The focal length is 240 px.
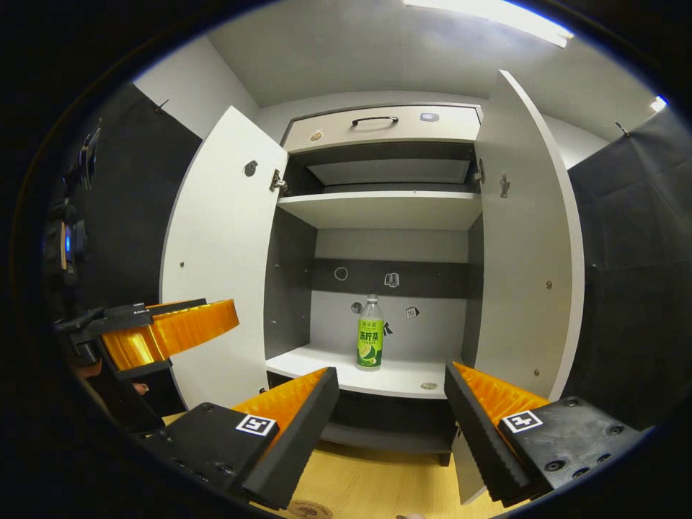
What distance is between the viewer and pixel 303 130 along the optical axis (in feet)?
1.795

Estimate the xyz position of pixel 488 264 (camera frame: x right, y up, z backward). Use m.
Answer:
(0.235, -0.009, -0.332)

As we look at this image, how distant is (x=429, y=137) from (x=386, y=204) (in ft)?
0.686

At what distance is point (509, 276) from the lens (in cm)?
24.8

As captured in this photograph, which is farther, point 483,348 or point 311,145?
point 311,145

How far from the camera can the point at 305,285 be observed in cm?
69.9

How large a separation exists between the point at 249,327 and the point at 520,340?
491mm

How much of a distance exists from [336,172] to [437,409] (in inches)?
36.18

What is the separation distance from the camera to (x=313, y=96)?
158.7cm

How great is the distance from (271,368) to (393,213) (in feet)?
1.715

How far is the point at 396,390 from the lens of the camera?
0.389 m

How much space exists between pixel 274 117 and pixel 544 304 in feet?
7.487

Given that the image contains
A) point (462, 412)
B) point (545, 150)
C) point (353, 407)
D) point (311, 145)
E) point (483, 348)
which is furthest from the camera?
point (353, 407)

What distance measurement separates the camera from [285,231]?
0.591m

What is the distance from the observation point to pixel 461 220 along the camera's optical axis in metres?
0.516

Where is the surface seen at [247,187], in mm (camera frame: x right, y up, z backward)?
(-210, 167, -431)

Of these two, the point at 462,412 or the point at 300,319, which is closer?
the point at 462,412

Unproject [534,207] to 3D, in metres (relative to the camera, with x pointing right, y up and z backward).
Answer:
(0.195, 0.066, -0.178)

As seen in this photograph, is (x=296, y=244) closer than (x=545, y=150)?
No

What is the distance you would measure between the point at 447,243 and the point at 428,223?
97 millimetres

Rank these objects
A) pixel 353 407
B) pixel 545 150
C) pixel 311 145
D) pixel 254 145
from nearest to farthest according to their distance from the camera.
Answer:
pixel 545 150, pixel 254 145, pixel 311 145, pixel 353 407

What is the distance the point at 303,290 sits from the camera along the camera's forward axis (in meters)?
0.687

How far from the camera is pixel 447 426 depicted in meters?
0.456
